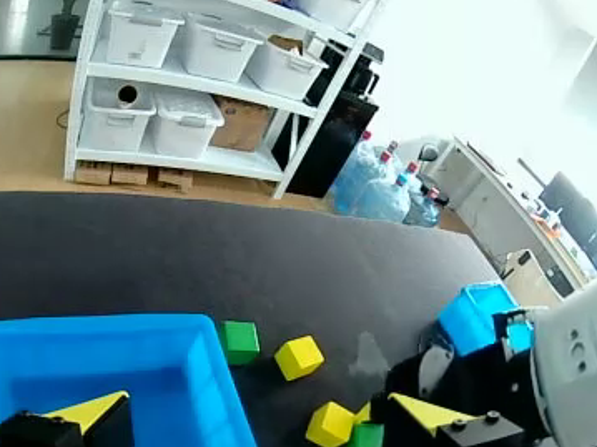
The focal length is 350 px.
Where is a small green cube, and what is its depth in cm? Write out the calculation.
Location: (238, 338)
Edges: (239, 321), (239, 364)
Apparent size = 364 - 321 = 43 px
Actual size ≈ 4.0 cm
Depth = focal length * actual size / apparent size = 350 * 4.0 / 43 = 32.6 cm
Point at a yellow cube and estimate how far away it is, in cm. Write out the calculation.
Location: (298, 356)
Edges: (280, 366), (319, 347)
Apparent size = sqrt((319 - 280)^2 + (366 - 347)^2) = 43 px
Actual size ≈ 4.2 cm
Depth = focal length * actual size / apparent size = 350 * 4.2 / 43 = 34.2 cm
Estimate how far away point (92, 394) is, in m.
0.242
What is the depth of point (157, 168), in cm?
163.5
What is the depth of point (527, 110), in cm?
252.8
